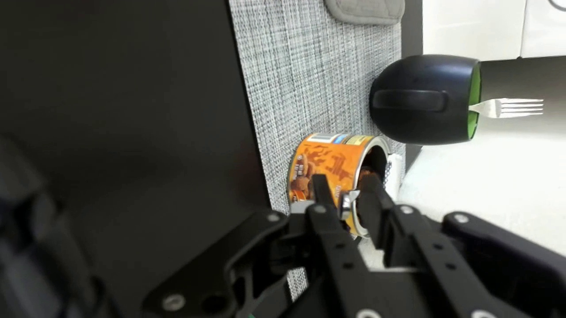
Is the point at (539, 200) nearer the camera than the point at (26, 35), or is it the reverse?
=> The point at (26, 35).
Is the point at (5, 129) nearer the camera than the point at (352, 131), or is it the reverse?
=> The point at (5, 129).
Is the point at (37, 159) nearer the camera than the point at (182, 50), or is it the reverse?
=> The point at (37, 159).
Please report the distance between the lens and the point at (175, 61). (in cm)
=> 17.6 cm.
